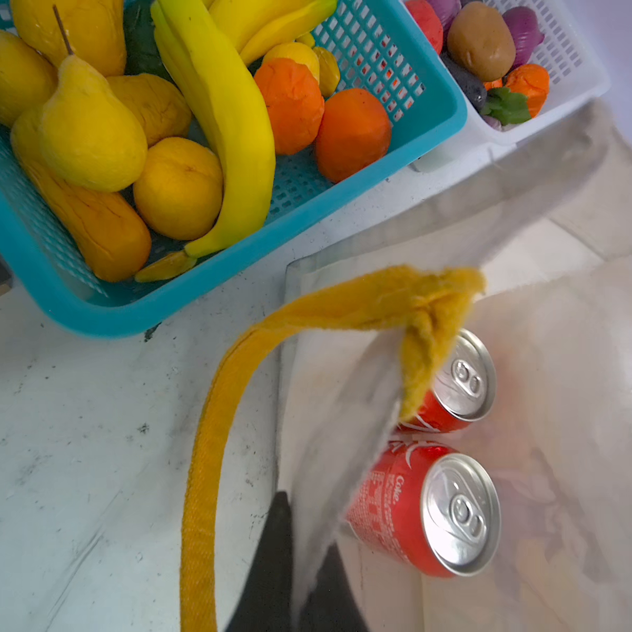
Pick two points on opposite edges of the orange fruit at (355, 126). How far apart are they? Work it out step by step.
Actual size ≈ 7.0 cm
Edge pixels: (315, 150), (385, 110)
Size in the image = √((385 - 315)² + (150 - 110)²) = 81 px
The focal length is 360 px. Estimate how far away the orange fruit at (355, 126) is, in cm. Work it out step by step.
Depth = focal length · actual size / size in the image = 360 · 7.0 / 81 = 31.1 cm
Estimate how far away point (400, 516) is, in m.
0.189
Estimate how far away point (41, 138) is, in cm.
19.7
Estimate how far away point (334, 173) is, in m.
0.337
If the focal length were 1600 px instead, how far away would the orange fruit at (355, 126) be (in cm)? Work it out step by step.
Depth = focal length · actual size / size in the image = 1600 · 7.0 / 81 = 138.3 cm
